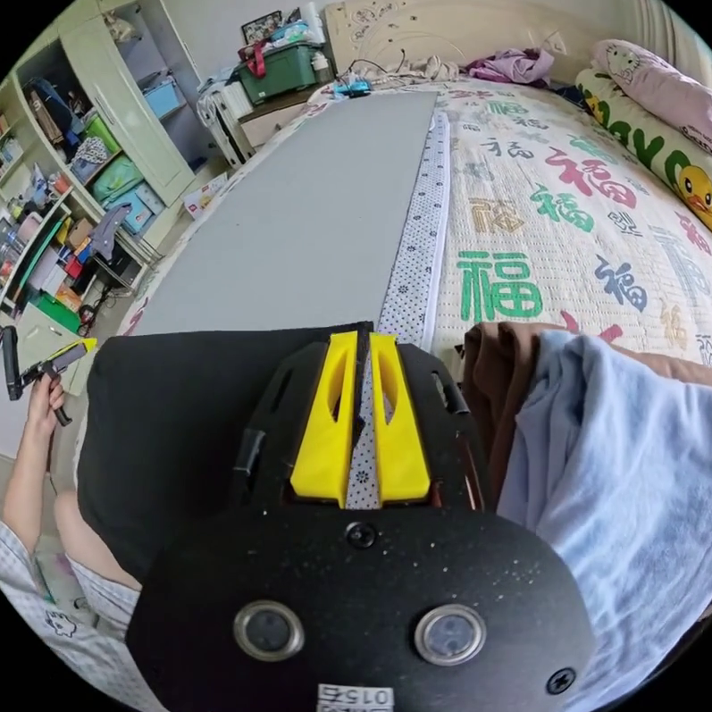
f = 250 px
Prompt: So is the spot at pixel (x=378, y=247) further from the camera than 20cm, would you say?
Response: yes

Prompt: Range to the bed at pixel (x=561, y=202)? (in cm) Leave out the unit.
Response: 32.4

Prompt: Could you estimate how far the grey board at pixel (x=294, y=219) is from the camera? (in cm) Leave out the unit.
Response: 44.8

